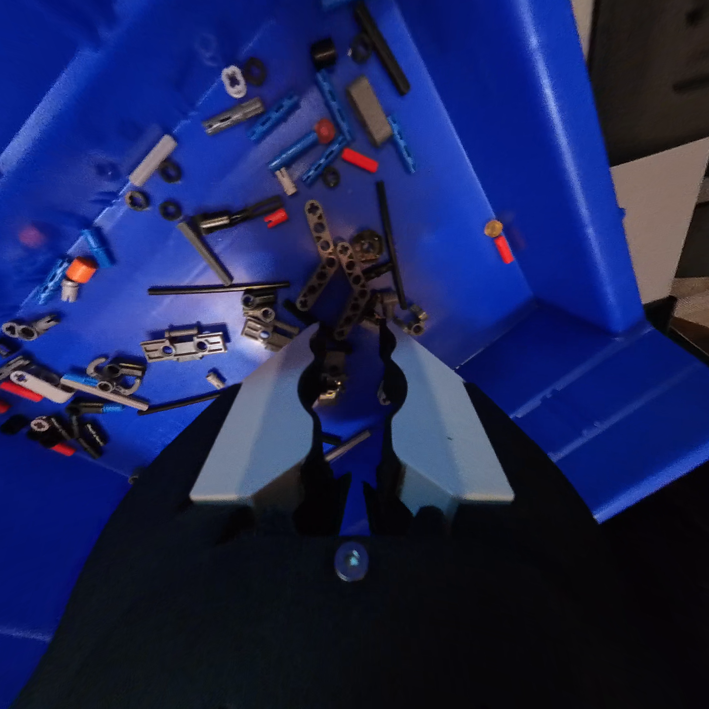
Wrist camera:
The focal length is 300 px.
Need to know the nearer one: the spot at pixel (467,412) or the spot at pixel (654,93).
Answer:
the spot at pixel (467,412)
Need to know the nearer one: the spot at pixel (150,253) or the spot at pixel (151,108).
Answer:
the spot at pixel (151,108)
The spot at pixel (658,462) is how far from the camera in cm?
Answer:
11.2 cm
